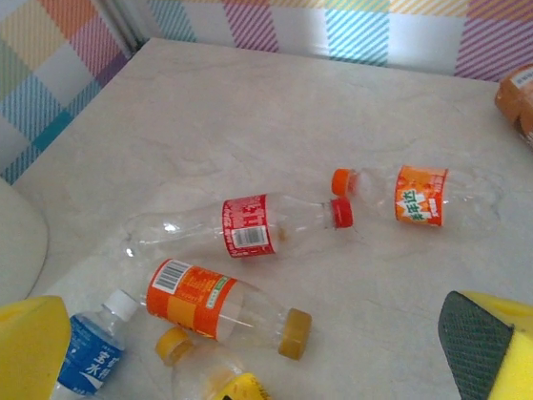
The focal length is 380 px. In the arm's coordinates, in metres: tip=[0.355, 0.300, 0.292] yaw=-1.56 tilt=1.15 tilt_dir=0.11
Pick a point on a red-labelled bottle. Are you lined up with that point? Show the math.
Red-labelled bottle: pixel (248, 225)
Where the gripper would land, going straight down: below the image
Error right in the image ≈ -0.055 m
Error up in the image ≈ 0.160 m
Image right, in the arm's axes = (cos(yaw), sin(yaw)) = (cos(-1.56), sin(-1.56)) = (0.011, -1.000)
Image up, in the arm's axes = (-sin(yaw), cos(yaw)) = (1.000, 0.011)
Move = error right × image right + error up × image up = -0.055 × (0.011, -1.000) + 0.160 × (1.000, 0.011) = (0.159, 0.057) m
New position = tip + move = (0.355, 0.300) + (0.159, 0.057) = (0.514, 0.357) m
Distance to move = √(0.159² + 0.057²) = 0.169 m
Lined up (within 0.02 m)? 0.169 ≥ 0.02, so no
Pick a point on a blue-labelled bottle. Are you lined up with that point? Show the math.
Blue-labelled bottle: pixel (91, 351)
Where the gripper would land, going straight down: below the image
Error right in the image ≈ -0.204 m
Error up in the image ≈ 0.056 m
Image right, in the arm's axes = (cos(yaw), sin(yaw)) = (cos(-1.56), sin(-1.56)) = (0.011, -1.000)
Image up, in the arm's axes = (-sin(yaw), cos(yaw)) = (1.000, 0.011)
Move = error right × image right + error up × image up = -0.204 × (0.011, -1.000) + 0.056 × (1.000, 0.011) = (0.054, 0.205) m
New position = tip + move = (0.355, 0.300) + (0.054, 0.205) = (0.409, 0.505) m
Distance to move = √(0.054² + 0.205²) = 0.212 m
Lined up (within 0.02 m)? 0.212 ≥ 0.02, so no
